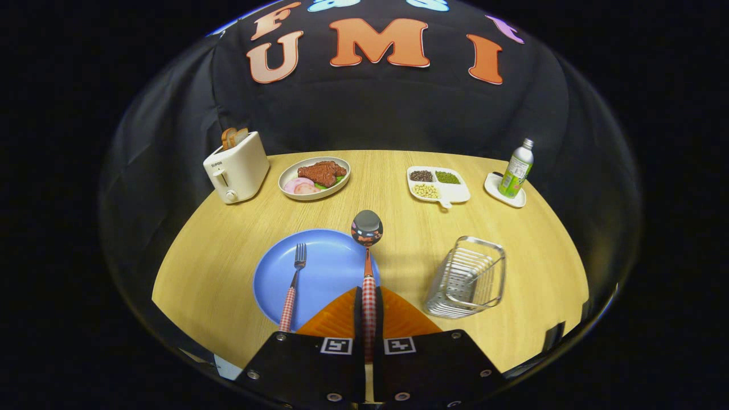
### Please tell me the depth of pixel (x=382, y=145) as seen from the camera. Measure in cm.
I'd estimate 70.2 cm.

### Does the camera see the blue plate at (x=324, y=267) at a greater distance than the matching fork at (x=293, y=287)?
Yes

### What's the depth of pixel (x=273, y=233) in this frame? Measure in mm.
Depth: 350 mm.

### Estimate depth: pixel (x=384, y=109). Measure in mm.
I'd say 579 mm.

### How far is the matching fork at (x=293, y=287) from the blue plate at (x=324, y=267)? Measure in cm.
Approximately 6.7 cm.

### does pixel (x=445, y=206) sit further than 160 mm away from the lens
Yes

